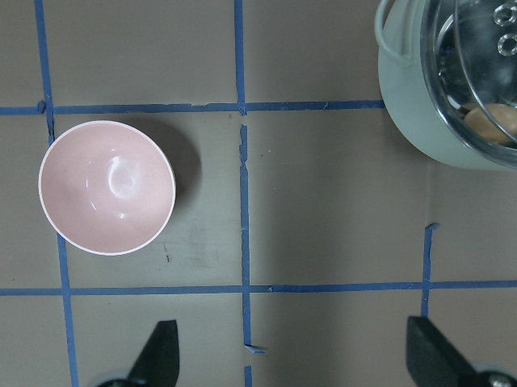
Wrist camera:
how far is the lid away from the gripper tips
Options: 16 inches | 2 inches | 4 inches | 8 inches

16 inches

